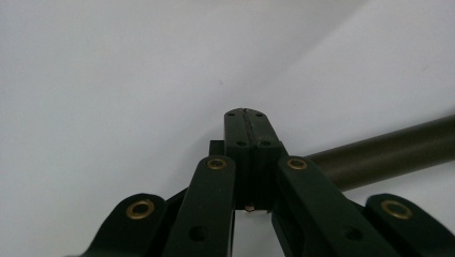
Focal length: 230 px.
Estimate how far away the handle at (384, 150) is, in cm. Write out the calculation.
True span ≈ 1.9 cm
Edge pixels: (380, 136), (392, 177)
Apparent span = √((392 - 380)² + (177 - 136)²) = 43 px
Depth = focal length × true span / apparent span = 230 × 1.9 / 43 = 10.2 cm
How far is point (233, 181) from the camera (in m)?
0.066
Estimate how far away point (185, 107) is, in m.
0.132
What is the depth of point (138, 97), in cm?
13.8
